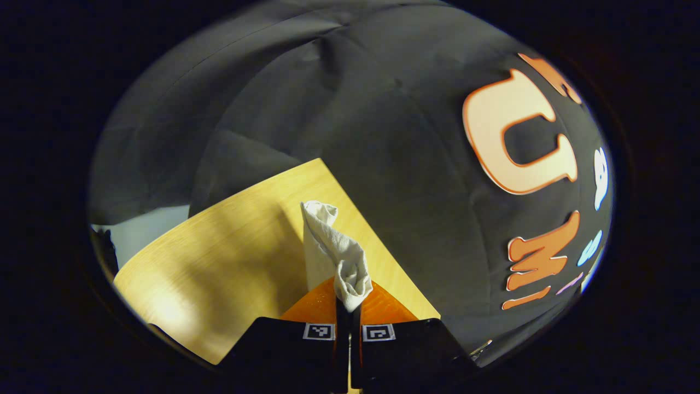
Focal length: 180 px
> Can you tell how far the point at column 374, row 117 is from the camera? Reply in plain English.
Looking through the camera, the point at column 374, row 117 is about 15.1 inches away.
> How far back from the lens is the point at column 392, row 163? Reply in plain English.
The point at column 392, row 163 lies at roughly 16.7 inches from the camera.
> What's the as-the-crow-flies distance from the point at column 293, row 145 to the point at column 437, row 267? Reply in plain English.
A straight line from the point at column 293, row 145 to the point at column 437, row 267 would be 24.2 inches long.
